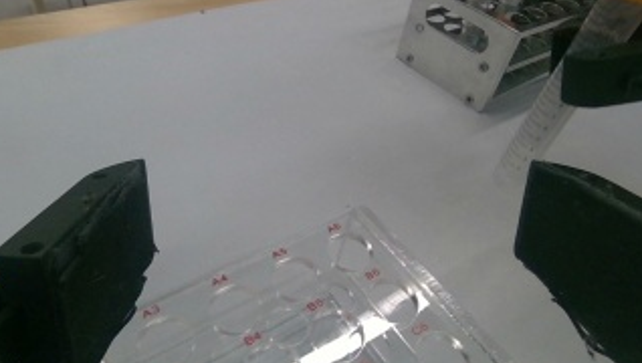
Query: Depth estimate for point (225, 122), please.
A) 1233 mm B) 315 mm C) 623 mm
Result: B
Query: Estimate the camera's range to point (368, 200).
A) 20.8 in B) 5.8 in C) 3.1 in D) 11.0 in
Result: D
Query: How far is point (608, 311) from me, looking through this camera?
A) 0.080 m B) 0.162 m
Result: A
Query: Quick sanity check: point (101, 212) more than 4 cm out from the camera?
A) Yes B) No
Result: A
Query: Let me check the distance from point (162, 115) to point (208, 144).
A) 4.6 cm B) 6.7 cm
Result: A
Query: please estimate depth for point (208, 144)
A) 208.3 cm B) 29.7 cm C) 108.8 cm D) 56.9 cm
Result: B
